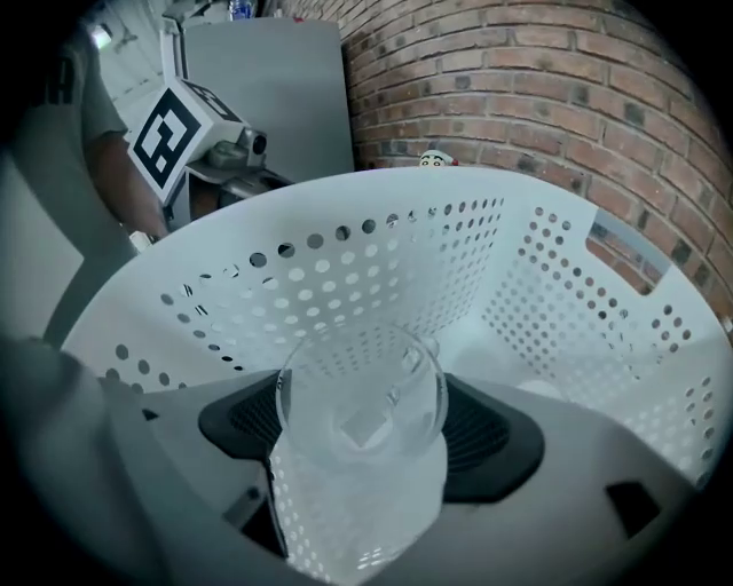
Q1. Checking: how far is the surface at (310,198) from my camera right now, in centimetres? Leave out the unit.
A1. 7.4

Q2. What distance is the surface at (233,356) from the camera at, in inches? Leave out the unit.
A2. 4.3

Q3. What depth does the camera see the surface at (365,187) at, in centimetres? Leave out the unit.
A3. 8.1

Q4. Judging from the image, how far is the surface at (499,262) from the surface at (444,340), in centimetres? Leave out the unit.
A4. 12.4

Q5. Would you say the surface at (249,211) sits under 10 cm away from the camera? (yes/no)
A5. yes

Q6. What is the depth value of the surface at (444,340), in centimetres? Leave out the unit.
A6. 22.3

